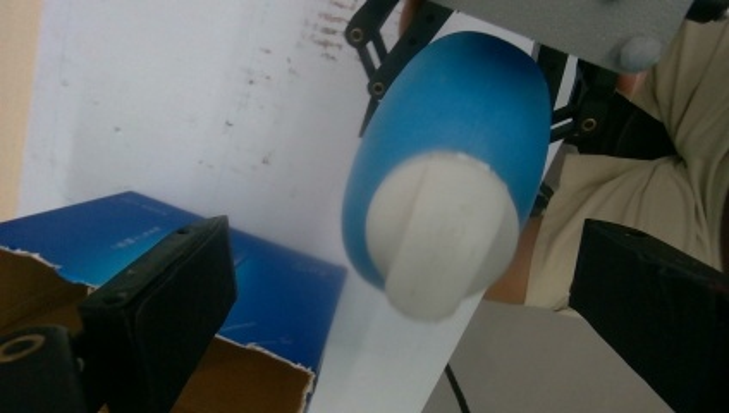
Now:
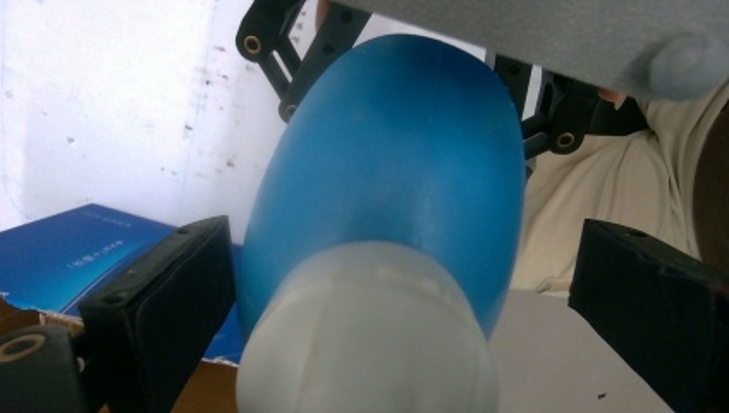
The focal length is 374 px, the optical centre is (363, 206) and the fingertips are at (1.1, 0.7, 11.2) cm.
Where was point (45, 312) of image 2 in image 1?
[93, 286]
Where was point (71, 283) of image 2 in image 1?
[115, 262]
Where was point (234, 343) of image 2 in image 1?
[266, 329]
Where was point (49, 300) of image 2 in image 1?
[95, 276]
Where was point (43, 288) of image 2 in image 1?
[90, 265]
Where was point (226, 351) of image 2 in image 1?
[257, 338]
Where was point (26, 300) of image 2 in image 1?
[77, 274]
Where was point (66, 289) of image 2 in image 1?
[110, 267]
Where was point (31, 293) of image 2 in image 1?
[80, 269]
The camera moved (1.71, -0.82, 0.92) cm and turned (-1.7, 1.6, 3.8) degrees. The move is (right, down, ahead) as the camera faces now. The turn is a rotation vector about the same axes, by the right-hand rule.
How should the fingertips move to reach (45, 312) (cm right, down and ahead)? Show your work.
In image 1: (93, 286)
Lens distortion: small
With the camera's turn undone = (93, 286) rotated by (1.7, -1.6, -3.8) degrees = (84, 294)
Shift in x = 84 − 45 = 39 px
Pixels from centre = 84 − 363 = -279 px
Depth = (focal length × move right − pixels from centre × move ahead) / shift = (374 × 1.71 − (-279) × 0.92) / 39 = (639.54 − (-256.68)) / 39 = 896.22 / 39 = 23.0 cm
Right of the camera ≈ -19.8 cm
Down from the camera ≈ 6.6 cm
From the fingertips = (right, down, depth) − fingertips = (-19.8, 6.6, 23.0) − (1.1, 0.7, 11.2) = (-20.9, 5.9, 11.8) cm
Between the fingers? no
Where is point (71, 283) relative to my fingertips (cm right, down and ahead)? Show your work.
In image 1: (115, 262)
Lens distortion: small
With the camera's turn undone = (115, 262) rotated by (1.7, -1.6, -3.8) degrees = (105, 269)
Shift in x = 105 − 71 = 34 px
Pixels from centre = 105 − 363 = -258 px
Depth = (focal length × move right − pixels from centre × move ahead) / shift = (374 × 1.71 − (-258) × 0.92) / 34 = (639.54 − (-237.36)) / 34 = 876.9 / 34 = 25.8 cm
Right of the camera ≈ -20.4 cm
Down from the camera ≈ 5.4 cm
From the fingertips = (right, down, depth) − fingertips = (-20.4, 5.4, 25.8) − (1.1, 0.7, 11.2) = (-21.5, 4.7, 14.6) cm
Between the fingers? no
